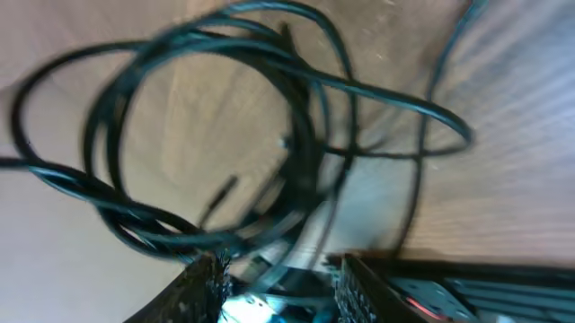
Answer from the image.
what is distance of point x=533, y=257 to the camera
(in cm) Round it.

approx. 23 cm

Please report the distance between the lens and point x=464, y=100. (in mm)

approx. 172 mm

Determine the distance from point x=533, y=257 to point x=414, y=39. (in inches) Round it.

approx. 8 in

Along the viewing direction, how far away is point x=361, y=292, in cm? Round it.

approx. 7 cm

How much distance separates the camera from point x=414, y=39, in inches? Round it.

approx. 6 in

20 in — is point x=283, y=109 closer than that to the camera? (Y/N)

Y

